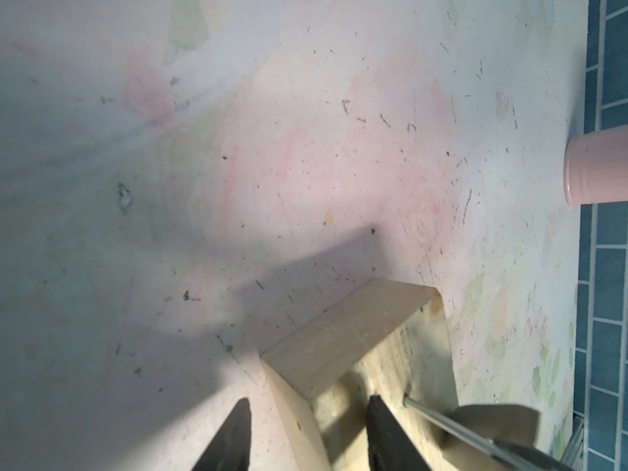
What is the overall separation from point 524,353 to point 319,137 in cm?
34.8

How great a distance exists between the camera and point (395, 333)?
10.0 centimetres

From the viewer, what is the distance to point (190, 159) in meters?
0.09

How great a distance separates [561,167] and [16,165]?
51.1 centimetres

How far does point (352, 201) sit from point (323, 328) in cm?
6.1

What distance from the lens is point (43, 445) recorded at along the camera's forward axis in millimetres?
70

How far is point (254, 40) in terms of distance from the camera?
0.11m

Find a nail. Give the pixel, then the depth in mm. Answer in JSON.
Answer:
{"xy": [426, 412], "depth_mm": 99}

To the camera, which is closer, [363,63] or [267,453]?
[267,453]

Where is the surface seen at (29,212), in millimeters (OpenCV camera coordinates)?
(-77, -6, 70)

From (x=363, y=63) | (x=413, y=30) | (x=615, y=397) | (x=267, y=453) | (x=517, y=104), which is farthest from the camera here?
(x=615, y=397)

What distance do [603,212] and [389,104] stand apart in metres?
0.56

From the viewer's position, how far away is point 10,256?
0.07m

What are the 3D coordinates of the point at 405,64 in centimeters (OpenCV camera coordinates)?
(5.4, -9.4, 16.4)

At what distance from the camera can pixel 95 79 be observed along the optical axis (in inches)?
3.10

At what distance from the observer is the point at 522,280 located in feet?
0.96

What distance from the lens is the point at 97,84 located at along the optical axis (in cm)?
7.9

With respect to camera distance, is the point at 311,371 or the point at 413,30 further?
the point at 413,30
